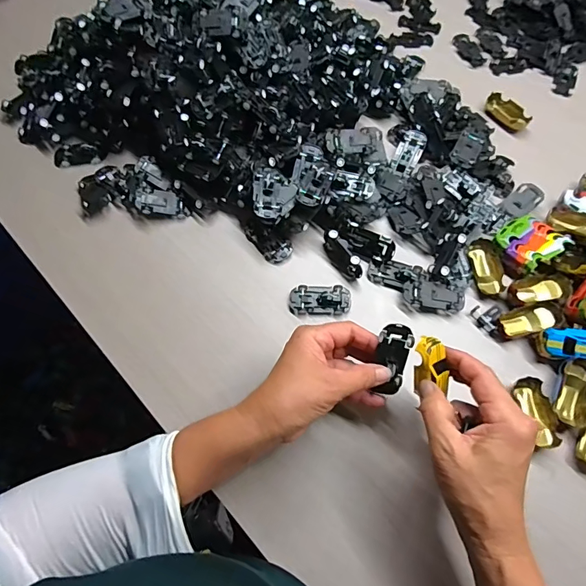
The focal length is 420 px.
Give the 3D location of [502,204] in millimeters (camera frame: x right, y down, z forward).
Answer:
(253, -107, 502)

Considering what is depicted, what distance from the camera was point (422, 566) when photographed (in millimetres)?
354

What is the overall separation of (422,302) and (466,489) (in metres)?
0.203

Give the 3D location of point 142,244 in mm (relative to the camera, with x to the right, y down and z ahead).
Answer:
(-177, -57, 489)

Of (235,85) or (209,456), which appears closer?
(209,456)

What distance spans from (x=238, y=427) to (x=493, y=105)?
1.771ft

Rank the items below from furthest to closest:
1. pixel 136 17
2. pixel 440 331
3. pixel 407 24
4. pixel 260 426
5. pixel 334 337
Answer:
pixel 407 24, pixel 136 17, pixel 440 331, pixel 334 337, pixel 260 426

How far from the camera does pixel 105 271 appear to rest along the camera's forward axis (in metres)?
0.480

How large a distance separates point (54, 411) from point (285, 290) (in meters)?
0.868

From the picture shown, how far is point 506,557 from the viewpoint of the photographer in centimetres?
26.8

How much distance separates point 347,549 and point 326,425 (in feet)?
0.345

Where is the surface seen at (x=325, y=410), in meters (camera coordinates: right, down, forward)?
(0.025, 0.092, 0.327)

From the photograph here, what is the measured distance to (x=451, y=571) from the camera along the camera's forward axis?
13.66 inches

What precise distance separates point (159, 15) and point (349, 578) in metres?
0.628

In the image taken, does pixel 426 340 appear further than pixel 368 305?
No

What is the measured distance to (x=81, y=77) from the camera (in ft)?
1.696

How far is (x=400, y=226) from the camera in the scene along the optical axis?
480mm

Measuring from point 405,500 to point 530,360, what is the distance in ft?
0.647

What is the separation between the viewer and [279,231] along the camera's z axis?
480 mm

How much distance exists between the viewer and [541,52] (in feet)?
2.024

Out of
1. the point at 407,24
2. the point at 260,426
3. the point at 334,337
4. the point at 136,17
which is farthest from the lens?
the point at 407,24

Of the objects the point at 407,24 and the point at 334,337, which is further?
the point at 407,24

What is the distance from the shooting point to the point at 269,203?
1.486 ft
